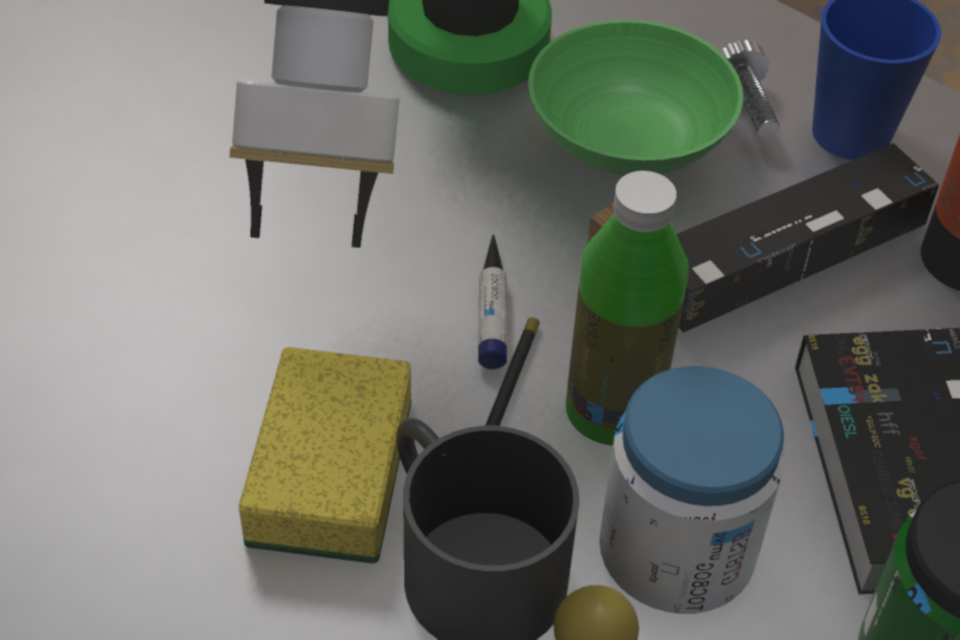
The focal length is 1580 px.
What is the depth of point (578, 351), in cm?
85.8
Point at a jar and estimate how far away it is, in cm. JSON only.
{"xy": [691, 489], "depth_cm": 74.2}
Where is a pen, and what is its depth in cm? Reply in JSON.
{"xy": [513, 372], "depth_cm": 91.8}
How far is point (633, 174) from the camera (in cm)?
79.2
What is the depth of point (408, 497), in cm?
77.3
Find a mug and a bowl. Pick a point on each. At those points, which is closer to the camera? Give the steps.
Mug: at (486, 523), depth ≈ 85.2 cm
Bowl: at (634, 95), depth ≈ 108.7 cm
Comparison: 85.2 < 108.7
Closer to the camera: mug
